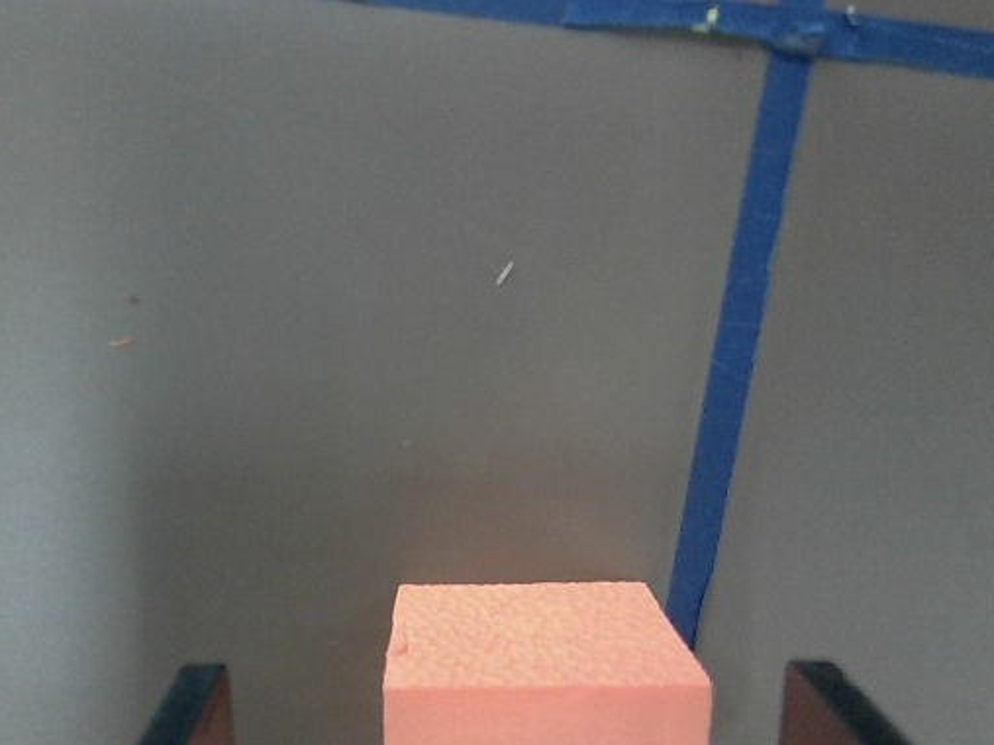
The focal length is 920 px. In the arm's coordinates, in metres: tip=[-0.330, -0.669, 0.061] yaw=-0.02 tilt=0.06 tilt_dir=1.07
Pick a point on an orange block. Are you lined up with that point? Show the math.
Orange block: at (546, 704)
Going straight down, the gripper lands at: (501, 679)
Offset right in the picture ≈ 0.007 m
Offset up in the picture ≈ -0.004 m
Picture right, in the arm's axes = (cos(yaw), sin(yaw)) = (cos(-0.02), sin(-0.02)) = (1.000, -0.020)
Picture up, in the arm's axes = (-sin(yaw), cos(yaw)) = (0.020, 1.000)
Move = offset right × picture right + offset up × picture up = 0.007 × (1.000, -0.020) + (-0.004) × (0.020, 1.000) = (0.007, -0.004) m
New position = tip + move = (-0.330, -0.669) + (0.007, -0.004) = (-0.323, -0.673) m
Distance to move = √(0.007² + (-0.004)²) = 0.008 m
Lined up (within 0.02 m)? 0.008 < 0.02, so yes
